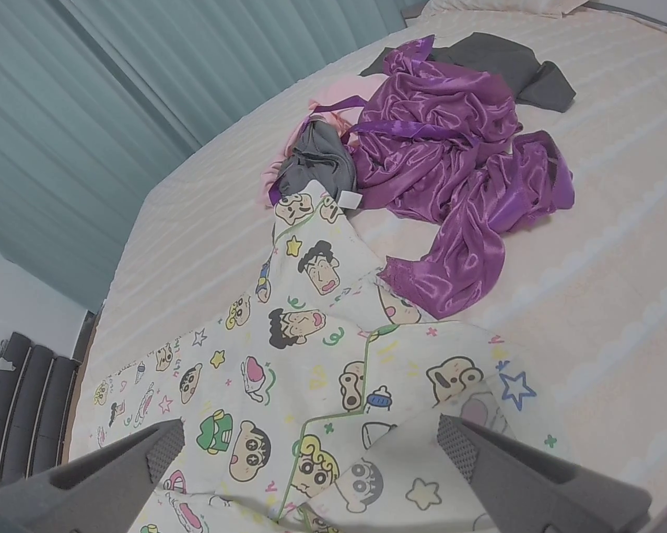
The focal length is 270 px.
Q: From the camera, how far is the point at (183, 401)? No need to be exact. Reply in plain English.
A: Looking through the camera, the point at (183, 401) is about 27 cm away.
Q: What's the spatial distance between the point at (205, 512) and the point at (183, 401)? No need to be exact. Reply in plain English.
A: The segment joining the point at (205, 512) and the point at (183, 401) has a length of 14 cm.
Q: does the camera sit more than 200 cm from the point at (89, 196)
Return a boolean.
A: false
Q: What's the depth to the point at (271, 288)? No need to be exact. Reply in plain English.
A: The camera's distance to the point at (271, 288) comes out to 29 cm.
